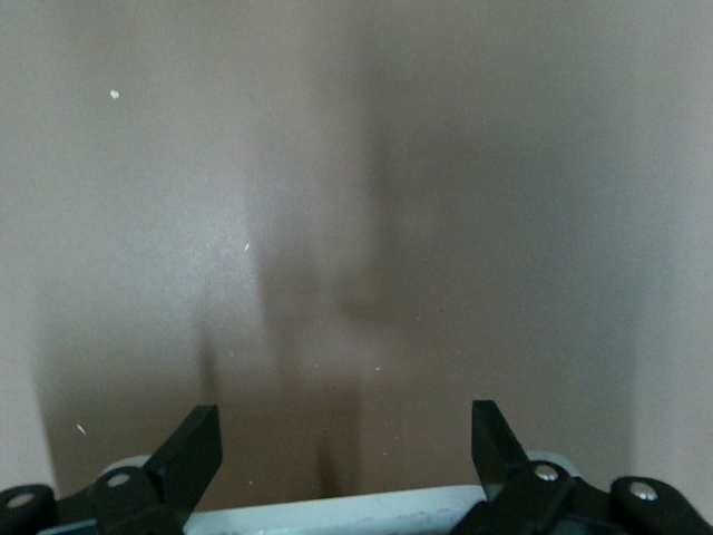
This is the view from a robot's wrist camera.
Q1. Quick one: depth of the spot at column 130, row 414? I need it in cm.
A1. 25.2 cm

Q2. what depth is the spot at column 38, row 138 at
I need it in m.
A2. 0.227 m

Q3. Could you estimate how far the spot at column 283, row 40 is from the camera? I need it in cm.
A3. 22.8 cm

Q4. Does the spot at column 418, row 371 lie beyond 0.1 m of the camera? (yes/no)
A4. Yes

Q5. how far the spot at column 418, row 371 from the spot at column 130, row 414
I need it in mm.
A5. 172 mm

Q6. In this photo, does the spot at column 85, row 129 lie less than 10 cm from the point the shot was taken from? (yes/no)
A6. No

